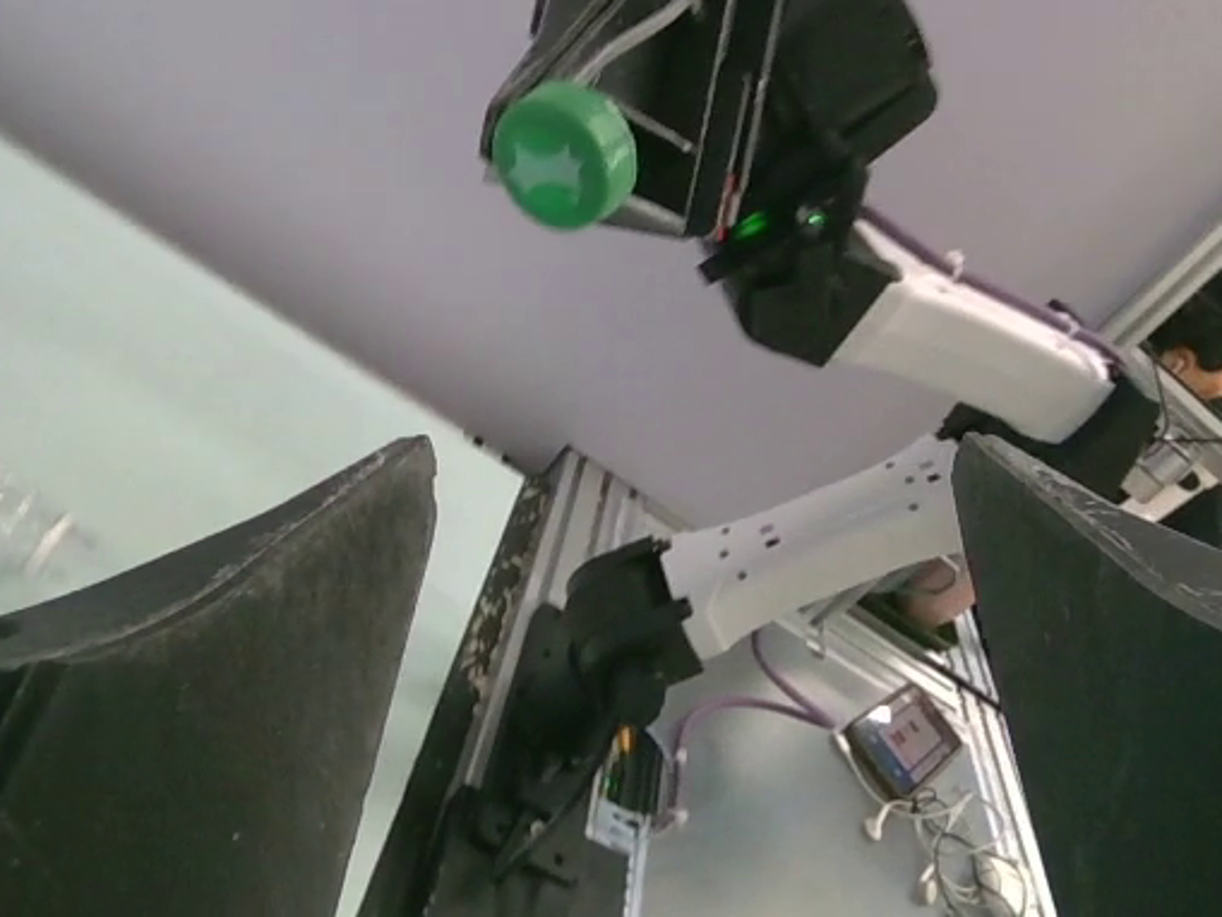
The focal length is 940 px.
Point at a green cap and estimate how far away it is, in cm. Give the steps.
Position in the image: (562, 142)
Edge pixels: (526, 94), (606, 214)
Apparent size = √((606 − 526)² + (214 − 94)²) = 144 px
Physical size ≈ 2.9 cm
Depth = focal length × physical size / apparent size = 940 × 2.9 / 144 = 18.9 cm
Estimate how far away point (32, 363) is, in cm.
57.8
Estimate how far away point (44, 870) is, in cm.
6.6
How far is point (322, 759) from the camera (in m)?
0.11
